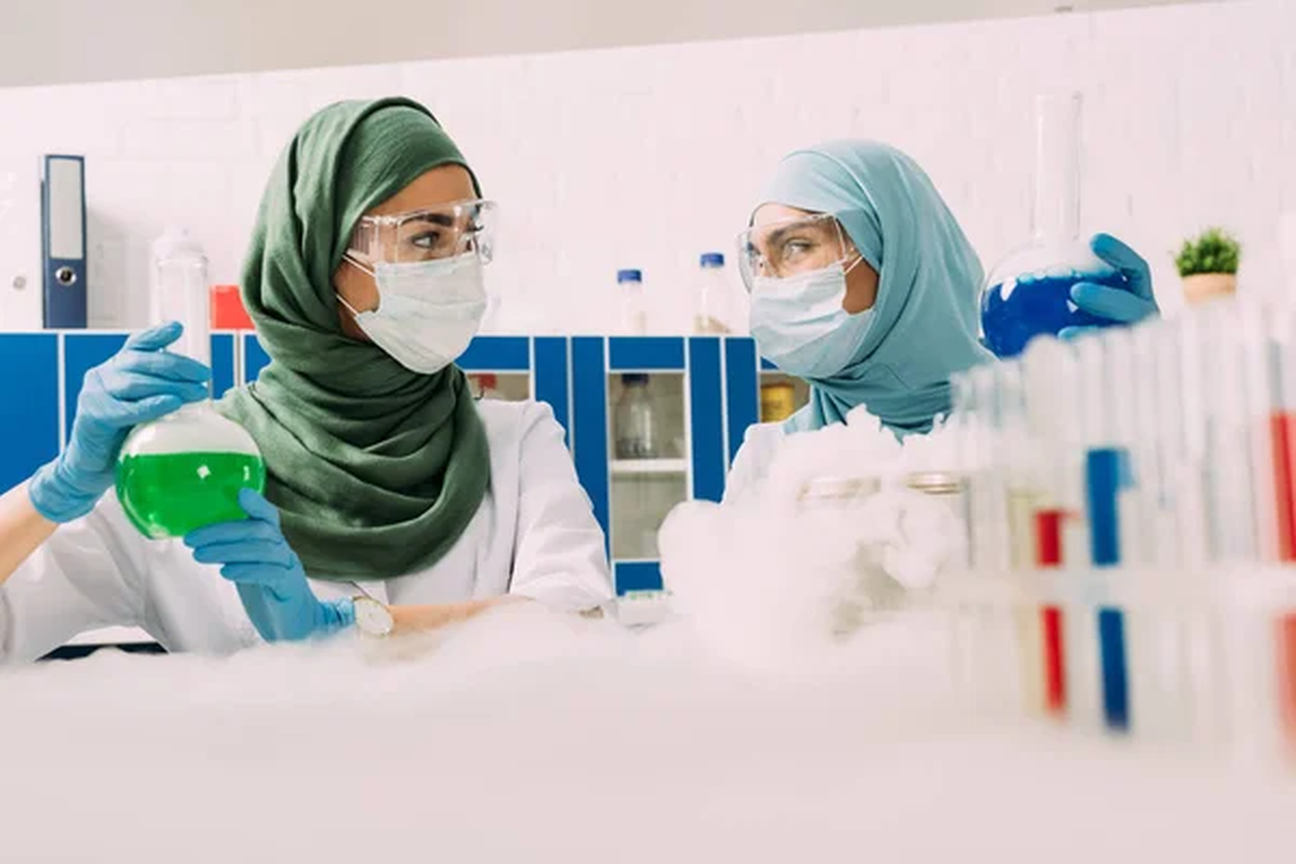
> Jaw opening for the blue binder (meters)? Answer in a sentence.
That'd be about 0.07 m.
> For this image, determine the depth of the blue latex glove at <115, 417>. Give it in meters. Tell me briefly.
Roughly 1.30 m.
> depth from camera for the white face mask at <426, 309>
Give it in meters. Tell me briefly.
Approximately 1.83 m.
